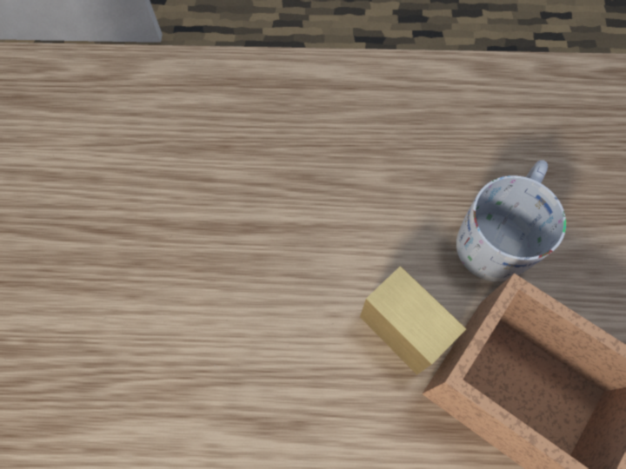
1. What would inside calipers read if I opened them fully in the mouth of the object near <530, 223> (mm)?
71
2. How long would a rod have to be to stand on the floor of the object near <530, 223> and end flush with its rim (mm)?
67
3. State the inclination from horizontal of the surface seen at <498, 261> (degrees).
89
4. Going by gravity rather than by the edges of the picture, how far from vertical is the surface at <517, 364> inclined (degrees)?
90
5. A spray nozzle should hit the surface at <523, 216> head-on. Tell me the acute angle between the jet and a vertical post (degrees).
86
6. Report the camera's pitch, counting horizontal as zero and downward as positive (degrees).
68
